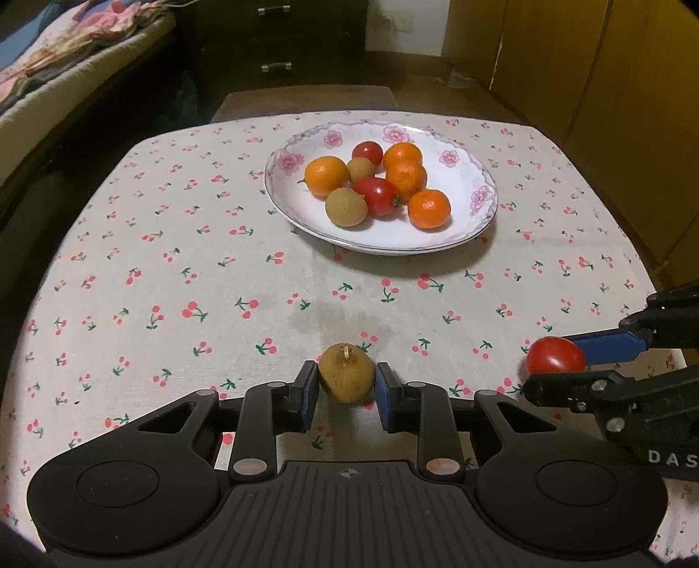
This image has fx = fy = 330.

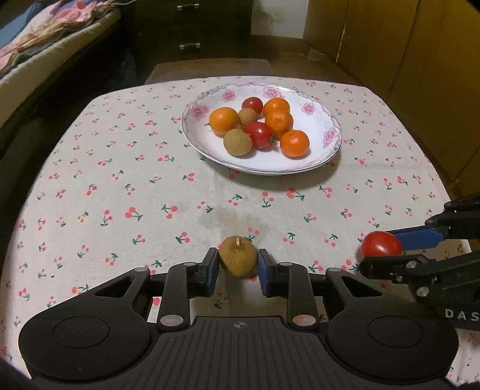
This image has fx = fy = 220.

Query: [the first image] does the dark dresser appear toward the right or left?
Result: left
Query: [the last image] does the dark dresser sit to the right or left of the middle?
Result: left
